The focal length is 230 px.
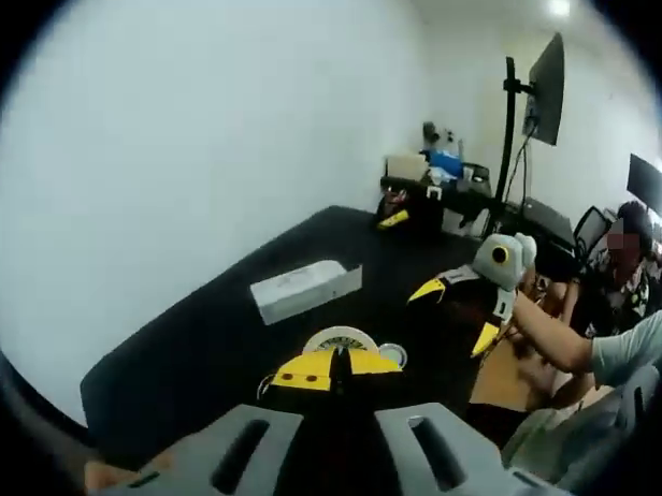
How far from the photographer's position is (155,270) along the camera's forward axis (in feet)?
1.460

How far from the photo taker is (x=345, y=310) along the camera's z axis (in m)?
0.481

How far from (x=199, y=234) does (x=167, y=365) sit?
0.347 metres

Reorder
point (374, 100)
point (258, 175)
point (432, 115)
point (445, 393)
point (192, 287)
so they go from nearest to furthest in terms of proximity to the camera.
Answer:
point (445, 393), point (192, 287), point (258, 175), point (374, 100), point (432, 115)

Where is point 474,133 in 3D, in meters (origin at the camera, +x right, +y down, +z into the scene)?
(1.404, -1.124, 1.694)

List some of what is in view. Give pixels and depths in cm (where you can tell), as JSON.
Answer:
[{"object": "black worktop", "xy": [200, 345], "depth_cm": 40.2}, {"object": "white oblong box", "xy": [305, 290], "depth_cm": 45.7}, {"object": "pale round ring", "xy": [392, 355]}]

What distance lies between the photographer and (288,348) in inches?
15.93

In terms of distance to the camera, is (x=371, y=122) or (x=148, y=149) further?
(x=371, y=122)

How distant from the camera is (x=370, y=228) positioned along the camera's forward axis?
789mm

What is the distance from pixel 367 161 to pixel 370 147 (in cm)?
8.2

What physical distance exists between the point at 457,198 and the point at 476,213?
13.9cm

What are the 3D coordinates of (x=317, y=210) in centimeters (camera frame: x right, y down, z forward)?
(-5.5, -15.2, 92.4)

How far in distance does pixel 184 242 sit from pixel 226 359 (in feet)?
1.046

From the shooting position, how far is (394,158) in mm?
1288

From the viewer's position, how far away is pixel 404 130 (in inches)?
57.19

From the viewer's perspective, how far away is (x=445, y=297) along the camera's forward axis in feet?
0.879

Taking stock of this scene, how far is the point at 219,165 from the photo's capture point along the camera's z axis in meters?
0.527

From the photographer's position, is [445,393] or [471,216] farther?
[471,216]
